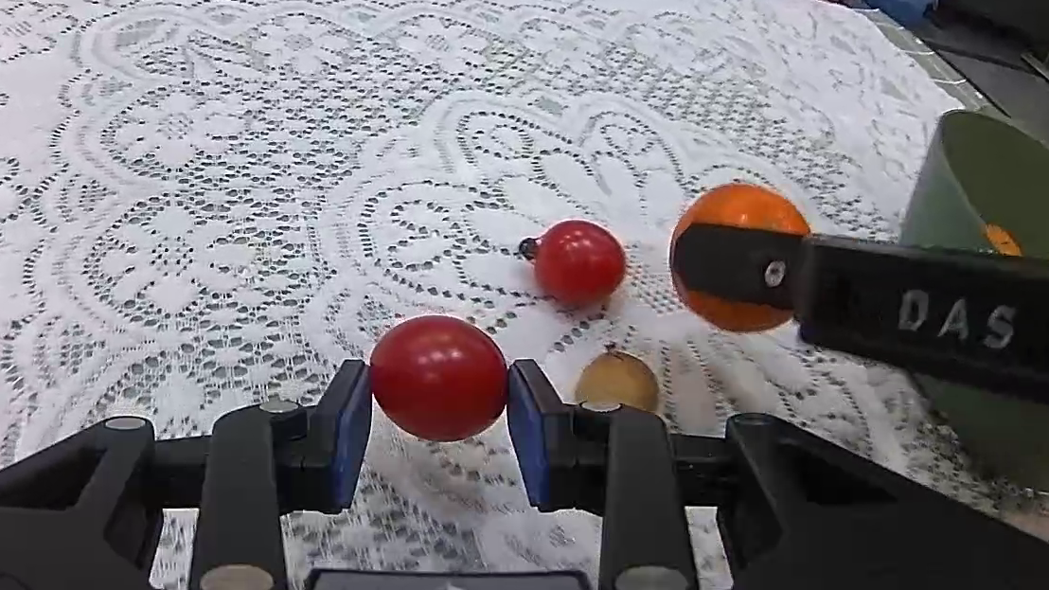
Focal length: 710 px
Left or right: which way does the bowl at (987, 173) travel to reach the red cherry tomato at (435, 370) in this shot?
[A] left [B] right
A

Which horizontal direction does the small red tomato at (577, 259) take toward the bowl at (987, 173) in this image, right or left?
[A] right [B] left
A

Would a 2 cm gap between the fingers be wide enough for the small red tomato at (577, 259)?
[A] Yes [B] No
B

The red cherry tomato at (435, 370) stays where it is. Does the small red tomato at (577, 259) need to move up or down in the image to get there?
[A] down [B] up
A

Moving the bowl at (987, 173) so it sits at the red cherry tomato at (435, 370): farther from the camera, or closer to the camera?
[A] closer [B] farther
A

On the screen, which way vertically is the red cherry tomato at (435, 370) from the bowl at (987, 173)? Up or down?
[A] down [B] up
A

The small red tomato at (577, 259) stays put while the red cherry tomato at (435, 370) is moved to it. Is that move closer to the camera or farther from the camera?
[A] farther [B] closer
A

